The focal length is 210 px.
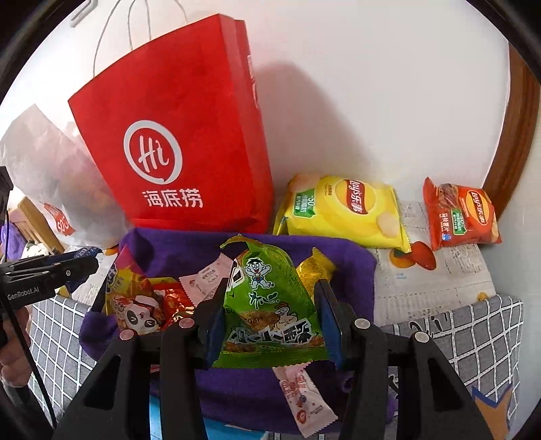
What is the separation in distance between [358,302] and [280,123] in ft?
0.82

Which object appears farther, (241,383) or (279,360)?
(241,383)

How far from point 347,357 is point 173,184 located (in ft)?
0.77

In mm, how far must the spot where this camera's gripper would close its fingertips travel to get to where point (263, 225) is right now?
139

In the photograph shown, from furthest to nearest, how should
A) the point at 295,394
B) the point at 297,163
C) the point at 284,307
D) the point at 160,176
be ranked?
the point at 297,163 > the point at 160,176 > the point at 295,394 > the point at 284,307

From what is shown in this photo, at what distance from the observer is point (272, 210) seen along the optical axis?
11.74 inches

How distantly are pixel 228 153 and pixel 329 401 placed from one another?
24.0 cm

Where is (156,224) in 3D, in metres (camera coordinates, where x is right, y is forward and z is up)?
(-0.177, 0.277, 0.008)

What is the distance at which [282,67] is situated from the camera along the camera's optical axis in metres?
0.21

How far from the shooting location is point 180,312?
193 millimetres

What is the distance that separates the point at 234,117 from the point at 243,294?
5.36 inches

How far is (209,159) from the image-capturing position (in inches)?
7.38

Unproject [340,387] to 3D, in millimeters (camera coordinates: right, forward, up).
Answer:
(55, 131, -131)

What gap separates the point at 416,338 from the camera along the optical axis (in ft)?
0.20

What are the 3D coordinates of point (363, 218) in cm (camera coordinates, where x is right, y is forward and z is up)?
(11.6, 25.4, 1.6)

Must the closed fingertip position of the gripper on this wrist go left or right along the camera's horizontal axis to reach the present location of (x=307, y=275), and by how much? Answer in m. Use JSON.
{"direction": "right", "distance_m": 0.029}

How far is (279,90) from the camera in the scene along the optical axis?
23.5 centimetres

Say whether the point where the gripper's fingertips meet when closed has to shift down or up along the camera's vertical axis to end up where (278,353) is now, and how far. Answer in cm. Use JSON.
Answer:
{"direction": "down", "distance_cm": 3.0}

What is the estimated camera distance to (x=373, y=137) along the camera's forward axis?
26.5 cm

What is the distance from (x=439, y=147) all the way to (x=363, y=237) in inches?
8.74

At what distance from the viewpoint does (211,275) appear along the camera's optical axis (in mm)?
231

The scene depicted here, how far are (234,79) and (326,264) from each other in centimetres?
18.7

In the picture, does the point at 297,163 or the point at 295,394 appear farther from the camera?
the point at 297,163

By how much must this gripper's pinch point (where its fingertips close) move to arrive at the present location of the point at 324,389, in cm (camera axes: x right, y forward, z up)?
(4.3, 1.1, -10.3)

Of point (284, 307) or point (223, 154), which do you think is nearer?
point (284, 307)

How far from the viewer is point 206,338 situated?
7.1 centimetres

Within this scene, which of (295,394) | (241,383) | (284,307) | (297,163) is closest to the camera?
(284,307)
